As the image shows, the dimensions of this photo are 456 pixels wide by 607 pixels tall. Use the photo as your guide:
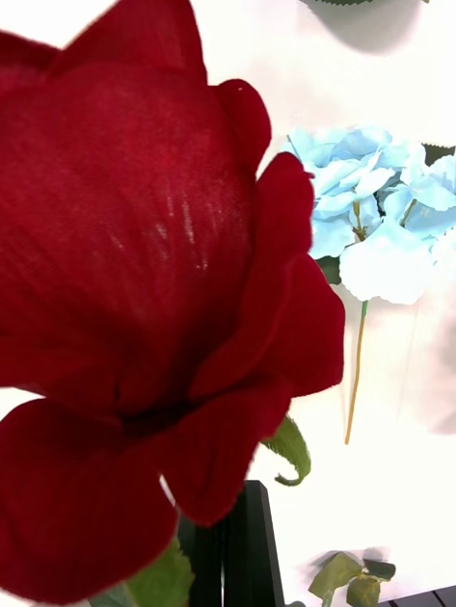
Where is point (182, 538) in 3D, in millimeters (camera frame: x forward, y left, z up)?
(85, 10, -53)

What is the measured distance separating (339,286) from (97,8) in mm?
271

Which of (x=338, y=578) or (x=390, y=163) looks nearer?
(x=390, y=163)

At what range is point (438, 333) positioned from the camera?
0.375m

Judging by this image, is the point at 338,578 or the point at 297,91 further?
the point at 338,578

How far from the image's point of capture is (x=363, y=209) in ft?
0.809

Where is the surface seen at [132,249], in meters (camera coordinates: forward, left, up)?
(0.079, 0.020, 0.011)

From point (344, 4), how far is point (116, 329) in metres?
0.328

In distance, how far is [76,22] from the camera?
0.789 ft

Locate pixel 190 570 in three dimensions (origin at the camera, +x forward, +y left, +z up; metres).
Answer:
(0.075, 0.008, -0.054)

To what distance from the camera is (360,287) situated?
23.3 centimetres

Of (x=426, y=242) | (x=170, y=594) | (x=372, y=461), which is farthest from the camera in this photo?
(x=372, y=461)

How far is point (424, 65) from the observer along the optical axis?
0.312m

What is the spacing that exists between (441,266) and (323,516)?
0.277 metres

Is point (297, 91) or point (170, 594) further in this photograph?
point (297, 91)

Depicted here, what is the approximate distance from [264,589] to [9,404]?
264 mm

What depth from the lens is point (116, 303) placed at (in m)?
0.080

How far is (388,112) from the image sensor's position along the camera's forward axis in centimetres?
31.2

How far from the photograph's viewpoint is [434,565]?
1.477 feet

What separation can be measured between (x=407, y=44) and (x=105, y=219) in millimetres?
344

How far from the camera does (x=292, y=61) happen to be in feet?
0.927

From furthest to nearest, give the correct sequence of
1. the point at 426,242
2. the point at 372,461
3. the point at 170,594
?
1. the point at 372,461
2. the point at 426,242
3. the point at 170,594

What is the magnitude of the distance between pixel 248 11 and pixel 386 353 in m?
0.307
